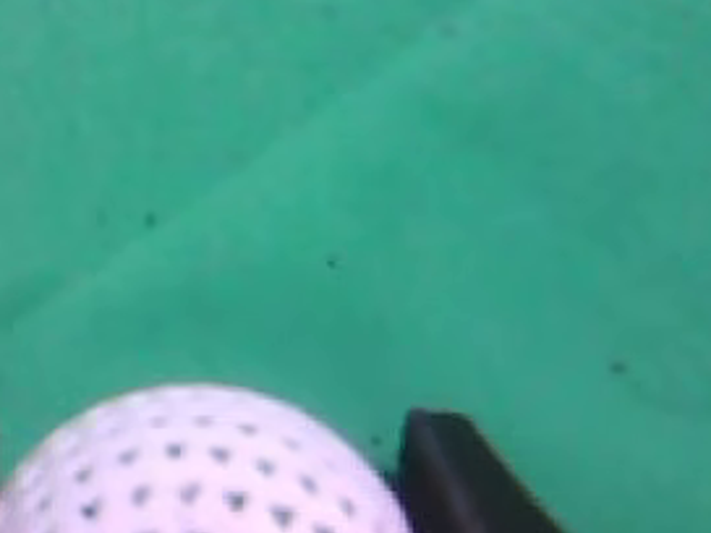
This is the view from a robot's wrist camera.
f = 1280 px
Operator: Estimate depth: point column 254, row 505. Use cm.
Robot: 9.4cm
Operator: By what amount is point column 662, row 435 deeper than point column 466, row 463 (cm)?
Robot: 3.2cm
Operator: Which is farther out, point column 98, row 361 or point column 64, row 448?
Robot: Point column 98, row 361
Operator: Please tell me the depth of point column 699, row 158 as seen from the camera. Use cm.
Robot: 13.8cm
